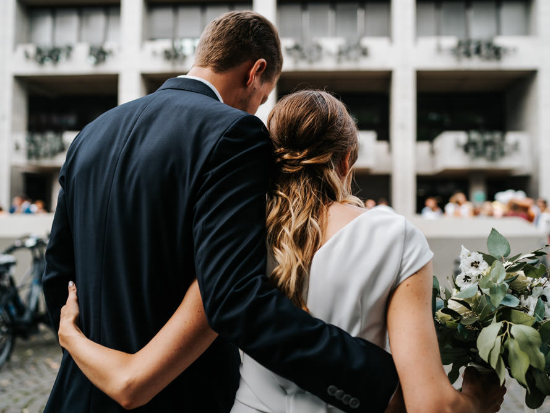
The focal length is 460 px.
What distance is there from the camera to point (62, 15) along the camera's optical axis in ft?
79.9

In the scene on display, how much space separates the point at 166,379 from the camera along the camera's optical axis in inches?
49.9

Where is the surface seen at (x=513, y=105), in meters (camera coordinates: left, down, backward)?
(-12.31, -5.21, -23.99)

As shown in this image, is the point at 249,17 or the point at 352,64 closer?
the point at 249,17

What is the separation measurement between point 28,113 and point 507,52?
2502 centimetres

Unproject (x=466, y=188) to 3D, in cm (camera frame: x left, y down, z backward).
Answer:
(-1013, -95, -2457)

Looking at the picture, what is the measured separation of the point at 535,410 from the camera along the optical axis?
1.52 m

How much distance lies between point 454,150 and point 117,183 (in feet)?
70.9

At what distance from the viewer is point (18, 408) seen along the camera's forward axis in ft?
14.5

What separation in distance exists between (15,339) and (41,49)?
19751mm

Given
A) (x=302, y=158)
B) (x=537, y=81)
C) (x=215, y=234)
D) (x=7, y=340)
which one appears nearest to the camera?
(x=215, y=234)

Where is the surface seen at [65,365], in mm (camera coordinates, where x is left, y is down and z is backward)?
(660, 500, -1449)

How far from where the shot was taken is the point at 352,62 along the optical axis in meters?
21.7

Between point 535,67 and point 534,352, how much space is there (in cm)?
2399

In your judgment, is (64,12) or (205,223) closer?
(205,223)

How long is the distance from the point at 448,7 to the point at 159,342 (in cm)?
2572

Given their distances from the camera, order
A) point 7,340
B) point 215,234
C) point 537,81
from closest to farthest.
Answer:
point 215,234, point 7,340, point 537,81

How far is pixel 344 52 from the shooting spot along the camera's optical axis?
21.4 m

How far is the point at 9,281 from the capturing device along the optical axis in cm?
636

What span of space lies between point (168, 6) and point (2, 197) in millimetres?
12762

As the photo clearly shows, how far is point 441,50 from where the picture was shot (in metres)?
21.3

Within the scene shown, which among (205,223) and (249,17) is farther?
(249,17)

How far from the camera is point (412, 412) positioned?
3.78 feet
